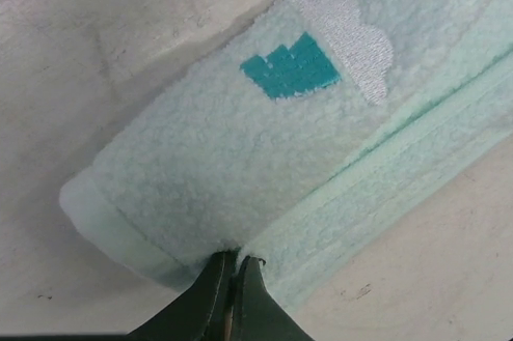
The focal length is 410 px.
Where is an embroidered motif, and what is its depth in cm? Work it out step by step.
Position in the image: (318, 53)
Endpoints: (258, 86), (325, 55)
Size in pixels = sqrt((325 - 258)^2 + (86 - 55)^2) = 74 px
Actual size: about 2.3 cm
Depth = focal length * actual size / size in pixels = 410 * 2.3 / 74 = 12.7 cm
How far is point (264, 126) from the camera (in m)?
0.128
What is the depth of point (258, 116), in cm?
12.6
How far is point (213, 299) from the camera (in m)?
0.100
